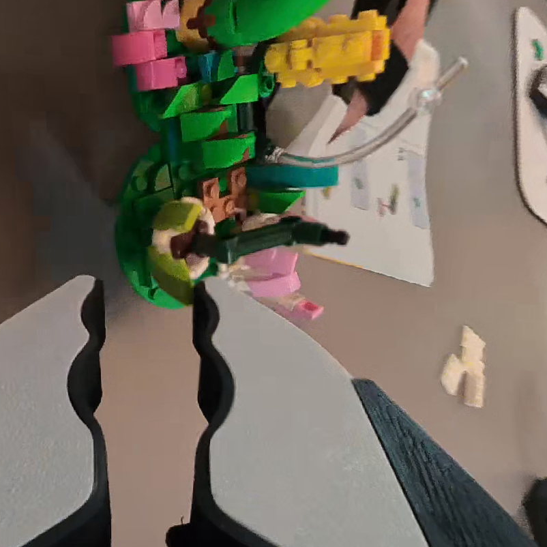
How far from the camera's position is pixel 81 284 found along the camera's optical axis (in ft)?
0.374

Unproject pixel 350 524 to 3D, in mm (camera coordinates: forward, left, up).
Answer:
(72, -9, -32)

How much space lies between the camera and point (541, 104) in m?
0.596

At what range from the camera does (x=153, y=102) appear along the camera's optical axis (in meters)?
0.172

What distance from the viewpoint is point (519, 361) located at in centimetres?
48.4

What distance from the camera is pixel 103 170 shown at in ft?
0.773

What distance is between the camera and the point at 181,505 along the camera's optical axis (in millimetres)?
228

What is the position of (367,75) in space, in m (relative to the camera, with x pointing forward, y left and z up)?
(0.174, -0.024, 0.056)

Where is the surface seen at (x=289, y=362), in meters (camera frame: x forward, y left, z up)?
(0.101, -0.001, -0.016)

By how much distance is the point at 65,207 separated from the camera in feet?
0.717

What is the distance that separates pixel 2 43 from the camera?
0.213 m

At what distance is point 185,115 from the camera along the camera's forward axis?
0.558ft
